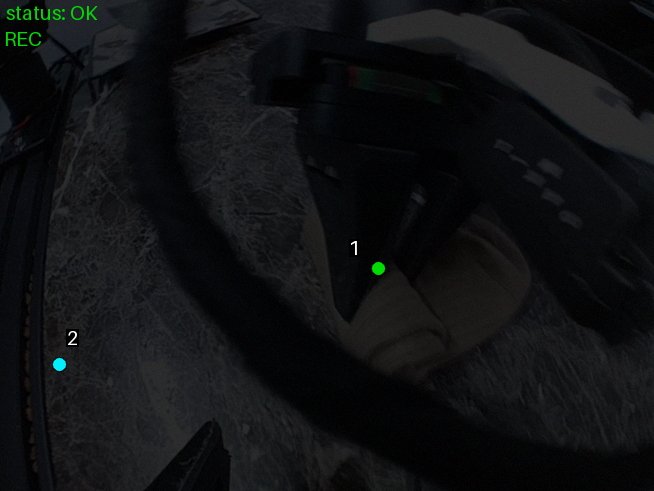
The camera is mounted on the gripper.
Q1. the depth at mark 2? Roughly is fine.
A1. approx. 16 centimeters

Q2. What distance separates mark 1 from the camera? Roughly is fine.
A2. approx. 13 centimeters

